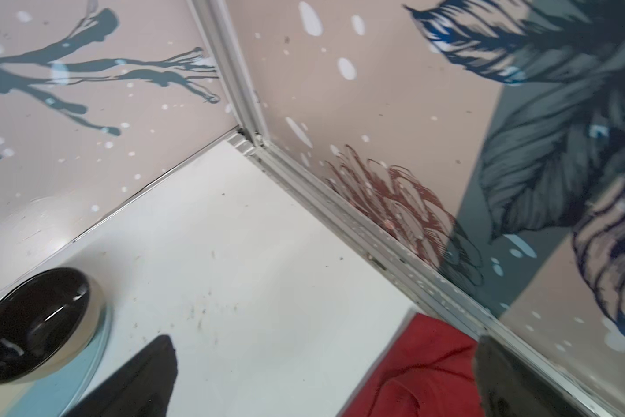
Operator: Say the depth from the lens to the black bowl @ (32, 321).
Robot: In camera coordinates, the black bowl has a depth of 35.0 cm.
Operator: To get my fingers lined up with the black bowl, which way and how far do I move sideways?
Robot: With respect to the gripper tips, the lateral displacement of the black bowl is 34.6 cm left.
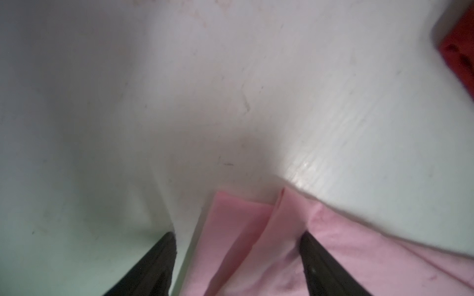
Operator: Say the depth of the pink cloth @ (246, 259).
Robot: In camera coordinates, the pink cloth has a depth of 9.4 cm.
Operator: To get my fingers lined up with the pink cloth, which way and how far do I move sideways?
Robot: With respect to the gripper tips, the lateral displacement of the pink cloth is 0.4 cm right.
